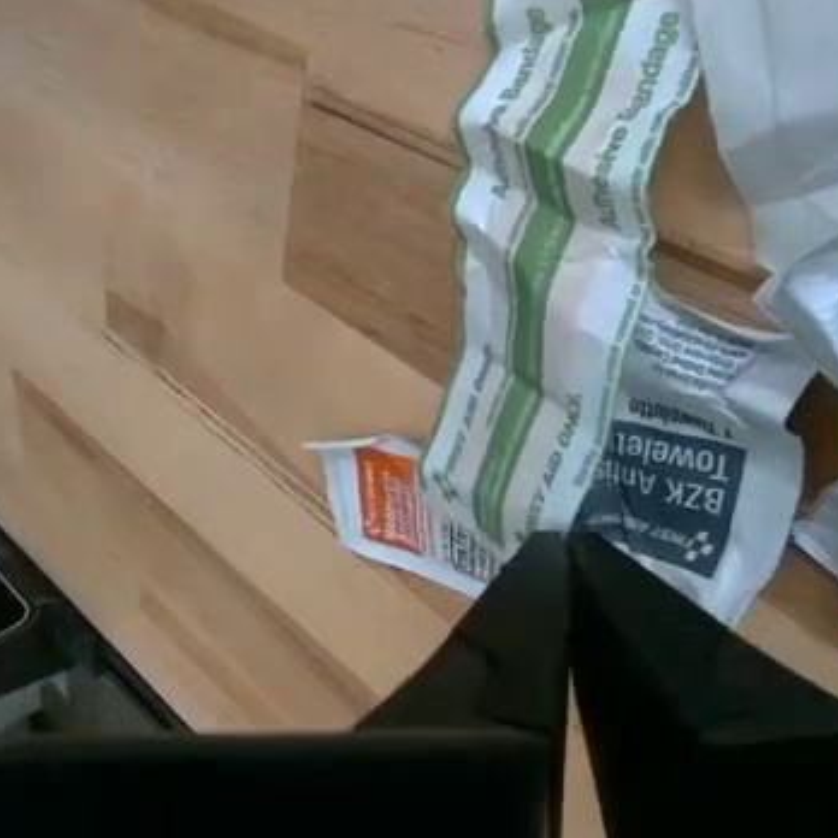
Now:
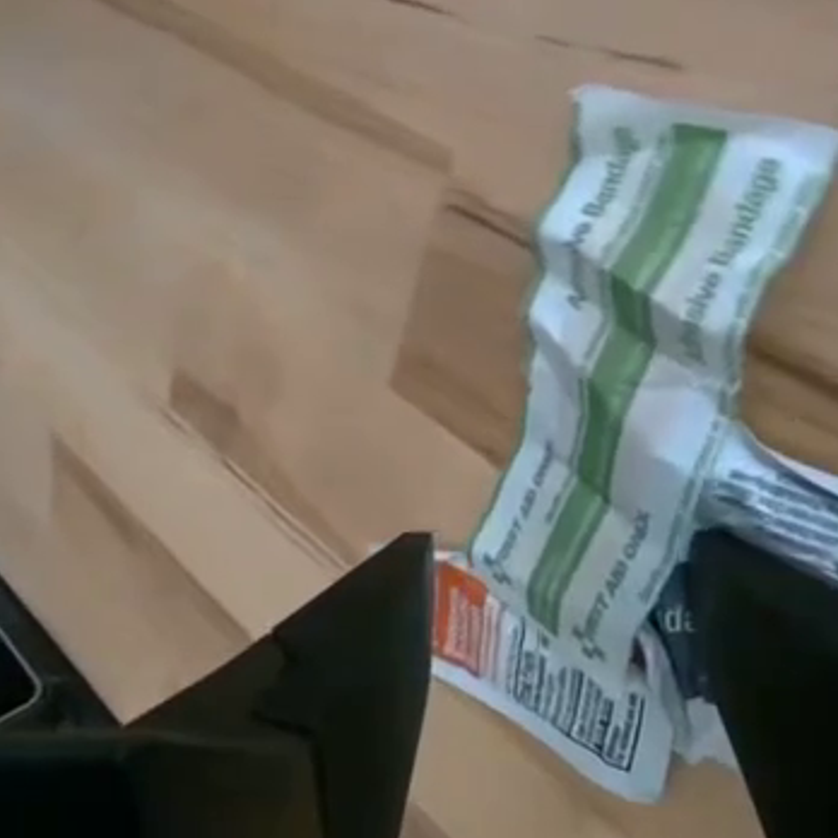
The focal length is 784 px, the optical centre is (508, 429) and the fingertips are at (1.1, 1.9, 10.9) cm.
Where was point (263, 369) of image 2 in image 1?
[179, 280]
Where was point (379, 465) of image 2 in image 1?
[295, 363]
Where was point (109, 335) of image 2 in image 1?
[47, 265]
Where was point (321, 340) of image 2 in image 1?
[229, 247]
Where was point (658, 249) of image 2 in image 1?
[569, 117]
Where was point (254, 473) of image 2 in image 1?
[182, 379]
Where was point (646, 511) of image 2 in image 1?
[576, 394]
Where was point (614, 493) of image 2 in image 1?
[546, 381]
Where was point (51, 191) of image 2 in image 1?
out of view
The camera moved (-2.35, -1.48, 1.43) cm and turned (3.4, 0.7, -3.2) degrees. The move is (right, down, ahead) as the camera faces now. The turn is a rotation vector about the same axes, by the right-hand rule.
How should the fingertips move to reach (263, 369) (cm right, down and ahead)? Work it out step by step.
Same point in image 1: (179, 280)
Lens distortion: small
Without the rotation = (179, 280) rotated by (-3.4, -0.7, 3.2) degrees = (179, 309)
Parallax in x = 179 − 263 = -84 px
Pixels from centre = 179 − 508 = -329 px
Depth = (focal length × move right − pixels from centre × move ahead) / parallax = (784 × (-2.35) − (-329) × 1.43) / (-84) = (-1842.4 − (-470.47)) / (-84) = -1371.93 / (-84) = 16.3 cm
Right of the camera = (x − centre x) × depth / focal length = (263 − 508) × 16.3 / 784 = -5.1 cm
Down from the camera = (y − centre y) × depth / focal length = (369 − 429) × 16.3 / 784 = -1.2 cm
From the fingertips = (right, down, depth) − fingertips = (-5.1, -1.2, 16.3) − (1.1, 1.9, 10.9) = (-6.2, -3.1, 5.4) cm
Is that point where the fingertips would close? no
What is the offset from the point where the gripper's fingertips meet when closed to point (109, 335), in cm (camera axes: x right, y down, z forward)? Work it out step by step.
Same point in image 1: (47, 265)
Lens distortion: small
Without the rotation = (47, 265) rotated by (-3.4, -0.7, 3.2) degrees = (48, 286)
Parallax in x = 48 − 109 = -61 px
Pixels from centre = 48 − 508 = -460 px
Depth = (focal length × move right − pixels from centre × move ahead) / parallax = (784 × (-2.35) − (-460) × 1.43) / (-61) = (-1842.4 − (-657.8)) / (-61) = -1184.6 / (-61) = 19.4 cm
Right of the camera = (x − centre x) × depth / focal length = (109 − 508) × 19.4 / 784 = -9.9 cm
Down from the camera = (y − centre y) × depth / focal length = (335 − 429) × 19.4 / 784 = -2.3 cm
From the fingertips = (right, down, depth) − fingertips = (-9.9, -2.3, 19.4) − (1.1, 1.9, 10.9) = (-11.0, -4.2, 8.5) cm
Is that point where the fingertips would close? no
